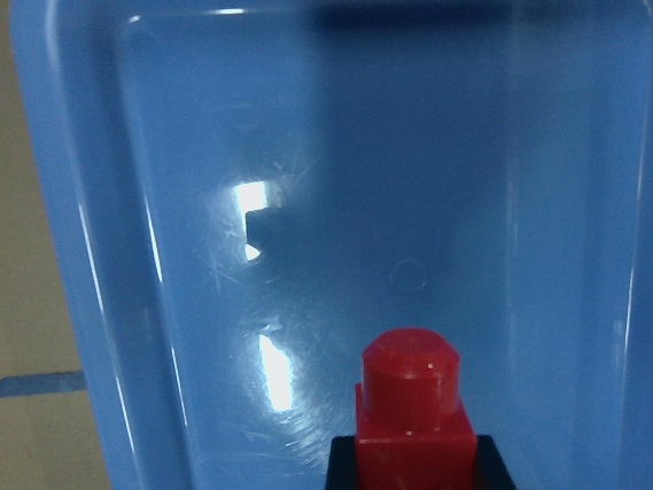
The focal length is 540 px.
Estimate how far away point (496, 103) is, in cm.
22.6
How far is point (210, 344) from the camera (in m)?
0.250
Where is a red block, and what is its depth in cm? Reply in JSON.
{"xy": [417, 438], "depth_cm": 13.4}
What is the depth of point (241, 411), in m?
0.265
